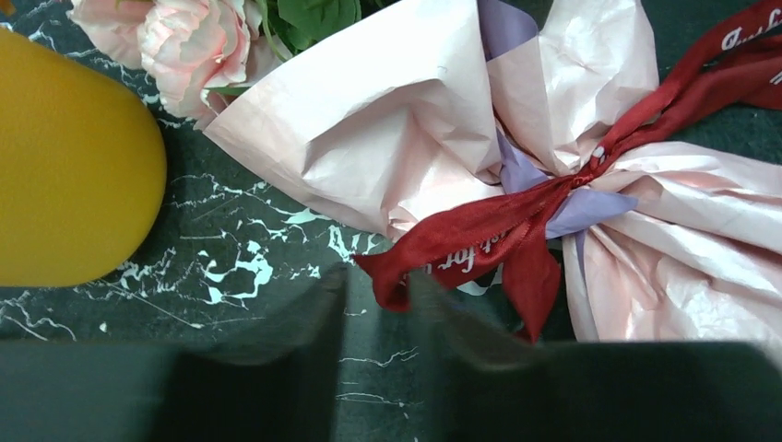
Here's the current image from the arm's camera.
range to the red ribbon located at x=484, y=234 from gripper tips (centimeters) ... 4.2
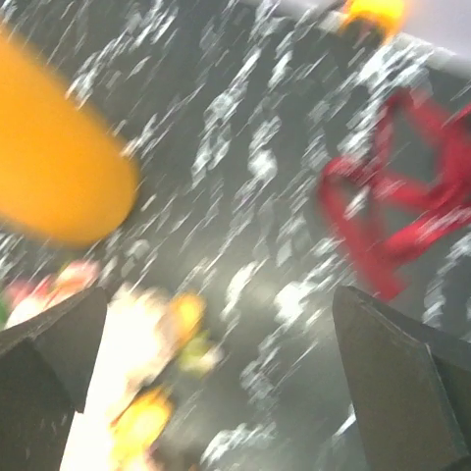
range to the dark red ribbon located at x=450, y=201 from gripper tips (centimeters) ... 35.1
